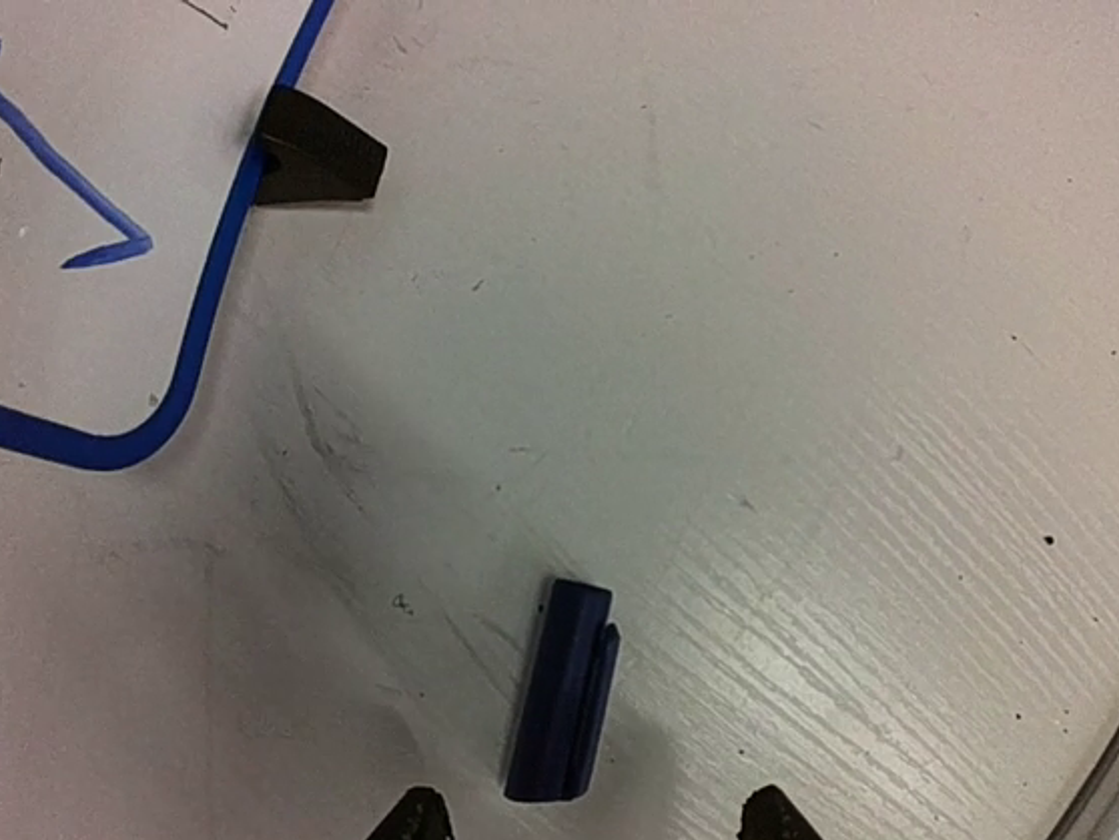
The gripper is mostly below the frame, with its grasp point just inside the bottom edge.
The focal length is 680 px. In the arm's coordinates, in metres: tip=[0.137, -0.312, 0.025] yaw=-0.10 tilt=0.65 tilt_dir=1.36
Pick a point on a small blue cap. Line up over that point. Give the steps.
Small blue cap: pixel (564, 692)
Spot straight below the gripper: (593, 779)
Gap right in the picture ≈ -0.006 m
Gap up in the picture ≈ 0.018 m
Picture right, in the arm's axes = (cos(yaw), sin(yaw)) = (cos(-0.10), sin(-0.10)) = (0.995, -0.100)
Picture up, in the arm's axes = (-sin(yaw), cos(yaw)) = (0.100, 0.995)
Move = gap right × picture right + gap up × picture up = -0.006 × (0.995, -0.100) + 0.018 × (0.100, 0.995) = (-0.004, 0.019) m
Target = tip + move = (0.137, -0.312) + (-0.004, 0.019) = (0.133, -0.293) m
Distance to move = √((-0.004)² + 0.019²) = 0.019 m
Lined up before the move (within 0.02 m)? 0.019 < 0.02, so yes
